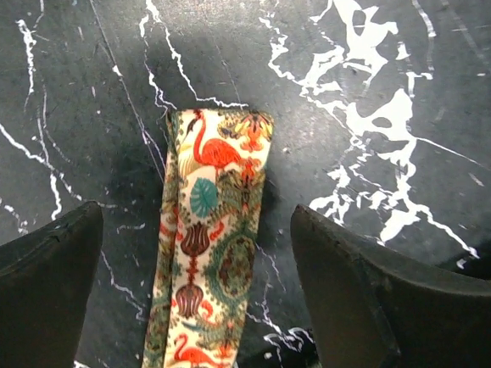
[request] How much reach is still needed along the approach axis to get level with the patterned cloth located at column 219, row 143? Reply in plain English.
[reply] 1.3 cm along the approach axis.
[request] left/right distance from the fingertips to the patterned cloth located at column 219, row 143
Reply in plain English.
[reply] Probably 0.9 cm right.
